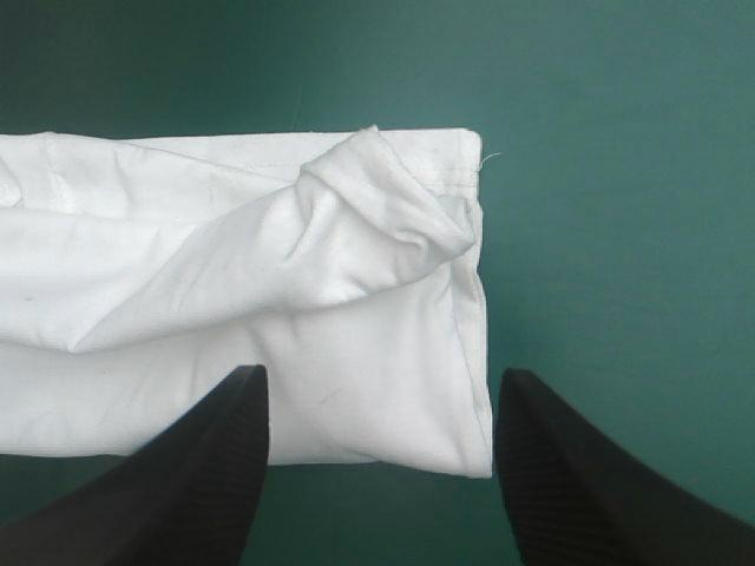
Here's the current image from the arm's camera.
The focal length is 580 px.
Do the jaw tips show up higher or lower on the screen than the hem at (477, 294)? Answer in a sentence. In the picture, the jaw tips appear lower than the hem at (477, 294).
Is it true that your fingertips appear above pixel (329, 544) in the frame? Yes.
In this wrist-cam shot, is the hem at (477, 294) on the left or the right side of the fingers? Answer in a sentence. In this image, the hem at (477, 294) sits on the gripper's right.
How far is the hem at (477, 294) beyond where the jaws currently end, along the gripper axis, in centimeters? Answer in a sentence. The axial distance from the jaws to the hem at (477, 294) is 10.2 cm.
